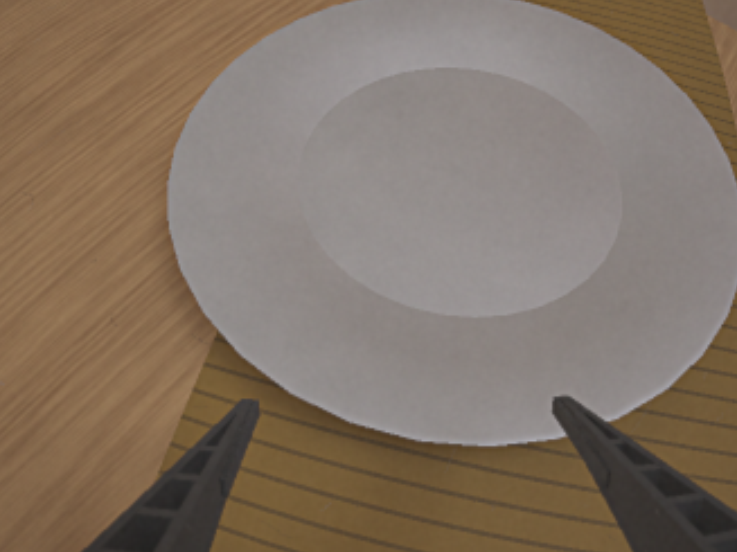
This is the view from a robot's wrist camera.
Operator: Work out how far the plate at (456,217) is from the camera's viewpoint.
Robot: The camera is separated from the plate at (456,217) by 23.9 cm.
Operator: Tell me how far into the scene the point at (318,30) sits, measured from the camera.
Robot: The point at (318,30) appears at a camera distance of 29.1 cm.
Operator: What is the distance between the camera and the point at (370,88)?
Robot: The distance between the lens and the point at (370,88) is 28.3 cm.
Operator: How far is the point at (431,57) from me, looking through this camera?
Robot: In camera coordinates, the point at (431,57) has a depth of 29.2 cm.
